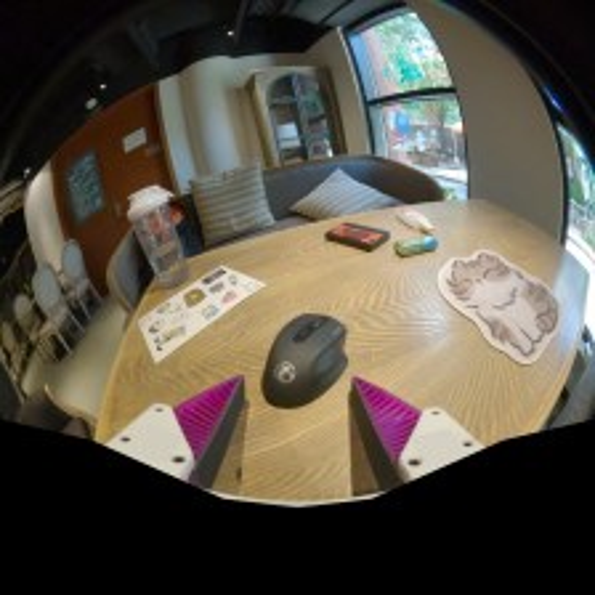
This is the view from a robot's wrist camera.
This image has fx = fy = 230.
Operator: For a two-finger grasp, how wide is the dark grey mouse? Roughly is fine. Don't use digits.
Robot: seventy-one millimetres
